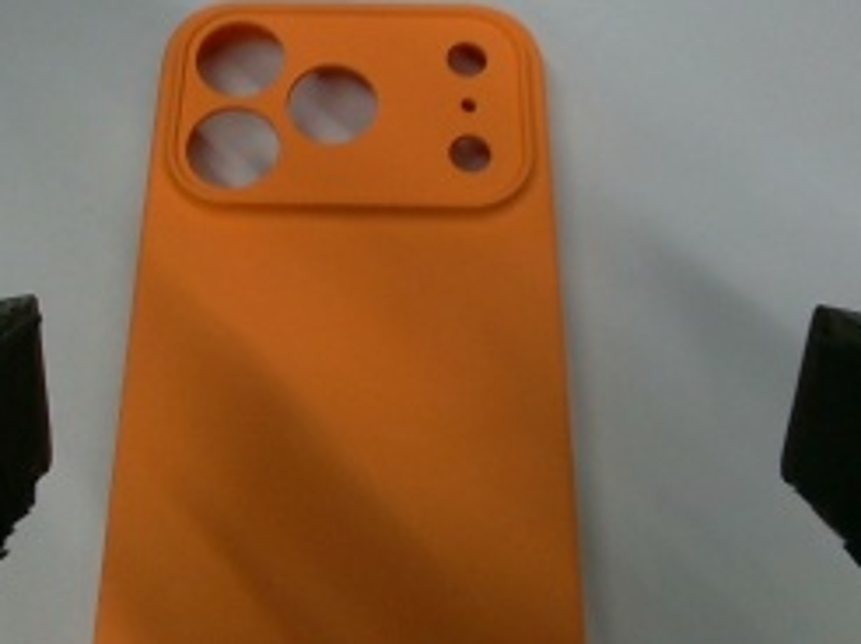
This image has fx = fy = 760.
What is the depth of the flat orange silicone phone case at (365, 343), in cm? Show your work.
Physical span ≈ 7.2 cm
Opposite edges: (131, 343), (561, 343)
Span in pixels = 561 − 131 = 430 px
Distance from the camera = focal length × physical span ÷ span in pixels = 760 × 7.2 ÷ 430 = 12.7 cm
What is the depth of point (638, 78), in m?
0.158
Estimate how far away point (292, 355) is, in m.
0.128
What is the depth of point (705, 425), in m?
0.134
